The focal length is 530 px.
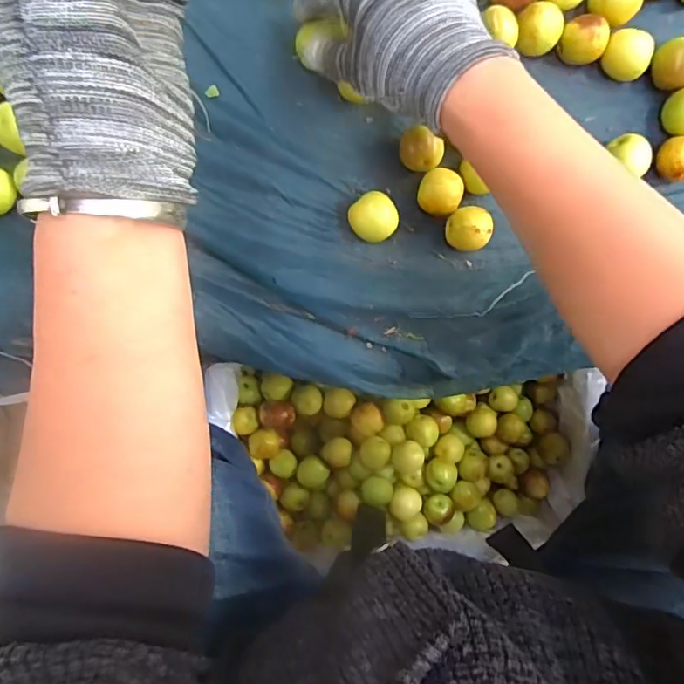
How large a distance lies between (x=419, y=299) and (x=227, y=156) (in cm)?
16.9

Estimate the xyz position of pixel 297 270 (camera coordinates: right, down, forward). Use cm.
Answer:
(-3.2, -5.1, 37.5)

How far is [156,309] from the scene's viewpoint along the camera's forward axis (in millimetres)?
212

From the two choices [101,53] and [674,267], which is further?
[674,267]

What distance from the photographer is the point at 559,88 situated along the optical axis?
397 millimetres

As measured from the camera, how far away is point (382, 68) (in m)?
0.29

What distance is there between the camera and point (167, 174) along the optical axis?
0.634 feet

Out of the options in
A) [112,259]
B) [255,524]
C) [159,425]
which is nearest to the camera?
[112,259]

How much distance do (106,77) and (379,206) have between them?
225 millimetres

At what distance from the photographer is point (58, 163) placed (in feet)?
0.58

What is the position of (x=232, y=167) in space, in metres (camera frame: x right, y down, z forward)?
(-0.077, -0.122, 0.371)

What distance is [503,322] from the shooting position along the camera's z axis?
385mm

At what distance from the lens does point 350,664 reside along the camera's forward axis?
20.7 cm

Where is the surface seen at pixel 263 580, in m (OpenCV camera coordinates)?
(-0.057, 0.171, 0.378)

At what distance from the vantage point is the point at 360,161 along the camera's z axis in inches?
15.21

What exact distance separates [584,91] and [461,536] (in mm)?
475

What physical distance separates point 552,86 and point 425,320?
0.655 ft

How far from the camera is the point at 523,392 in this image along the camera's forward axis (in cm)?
65.3

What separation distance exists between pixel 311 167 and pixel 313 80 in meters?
0.06

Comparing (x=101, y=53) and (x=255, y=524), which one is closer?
(x=101, y=53)

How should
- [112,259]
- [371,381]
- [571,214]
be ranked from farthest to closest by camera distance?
1. [371,381]
2. [571,214]
3. [112,259]

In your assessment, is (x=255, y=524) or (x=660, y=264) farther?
(x=255, y=524)

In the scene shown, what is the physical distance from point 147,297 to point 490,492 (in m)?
0.55
